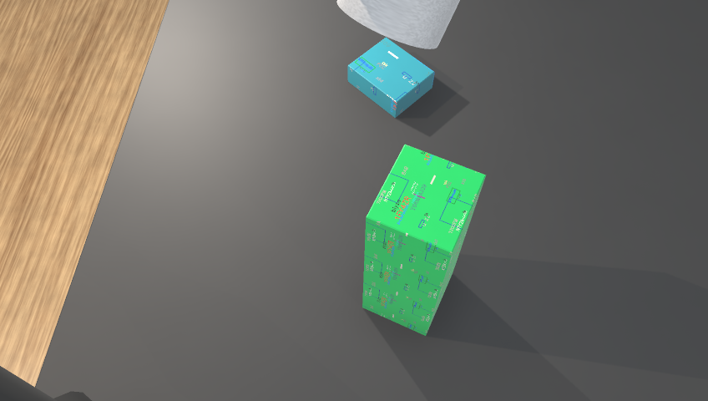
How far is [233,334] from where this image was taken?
60.4 centimetres

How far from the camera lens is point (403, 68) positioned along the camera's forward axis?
738 millimetres

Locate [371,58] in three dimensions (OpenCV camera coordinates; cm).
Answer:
(2.2, -17.0, 74.6)

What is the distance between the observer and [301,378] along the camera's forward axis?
22.94 inches

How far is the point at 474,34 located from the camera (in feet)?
2.651

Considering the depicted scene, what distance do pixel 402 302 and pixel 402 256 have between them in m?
0.091

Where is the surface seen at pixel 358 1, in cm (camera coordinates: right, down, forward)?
(0.3, -13.1, 40.8)

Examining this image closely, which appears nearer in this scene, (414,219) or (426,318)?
(414,219)

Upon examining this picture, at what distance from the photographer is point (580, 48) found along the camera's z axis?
0.796 m

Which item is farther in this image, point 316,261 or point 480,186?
point 316,261

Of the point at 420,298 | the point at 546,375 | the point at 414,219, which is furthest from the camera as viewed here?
the point at 546,375

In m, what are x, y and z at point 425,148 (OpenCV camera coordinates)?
(0.082, -0.060, 0.717)

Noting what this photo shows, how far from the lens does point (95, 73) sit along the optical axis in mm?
1600

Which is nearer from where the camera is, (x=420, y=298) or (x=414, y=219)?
(x=414, y=219)

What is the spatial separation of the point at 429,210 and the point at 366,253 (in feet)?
0.248

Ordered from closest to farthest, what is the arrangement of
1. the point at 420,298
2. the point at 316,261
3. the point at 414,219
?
the point at 414,219 < the point at 420,298 < the point at 316,261

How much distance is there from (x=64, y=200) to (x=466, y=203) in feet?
3.933

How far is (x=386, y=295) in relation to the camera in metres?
0.564

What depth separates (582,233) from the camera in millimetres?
661

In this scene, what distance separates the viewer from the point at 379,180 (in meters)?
0.694

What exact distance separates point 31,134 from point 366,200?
1.152 metres

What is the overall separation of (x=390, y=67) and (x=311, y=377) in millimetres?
369

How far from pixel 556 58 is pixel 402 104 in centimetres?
21.9
